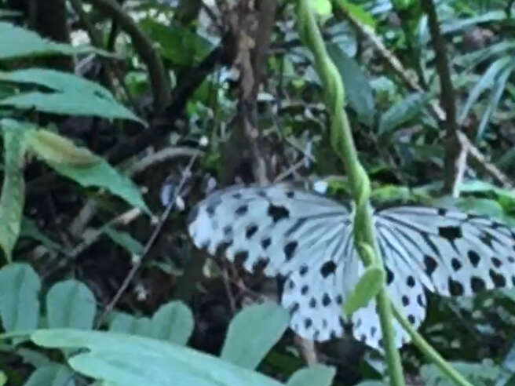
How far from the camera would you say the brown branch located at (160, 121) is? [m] About 0.870m.
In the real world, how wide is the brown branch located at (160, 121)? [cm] About 0.8cm.
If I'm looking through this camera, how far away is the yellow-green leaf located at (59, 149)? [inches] About 26.2in.
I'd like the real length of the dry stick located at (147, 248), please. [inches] About 3.1in.
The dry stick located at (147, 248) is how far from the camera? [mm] About 801mm.
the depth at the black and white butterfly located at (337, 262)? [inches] About 27.5in.
